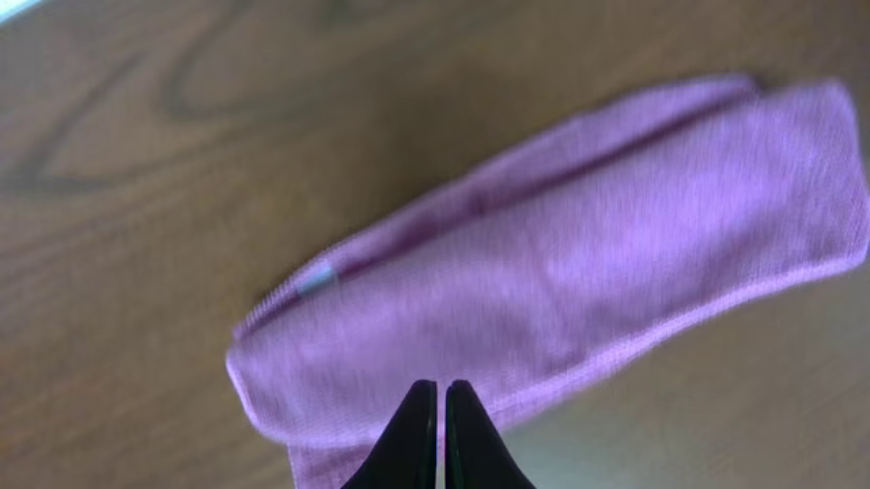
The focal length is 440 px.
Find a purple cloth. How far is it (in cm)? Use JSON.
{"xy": [677, 204], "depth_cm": 19.7}
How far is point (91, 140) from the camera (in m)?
0.25
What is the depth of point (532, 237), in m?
0.20
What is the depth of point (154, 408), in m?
0.22
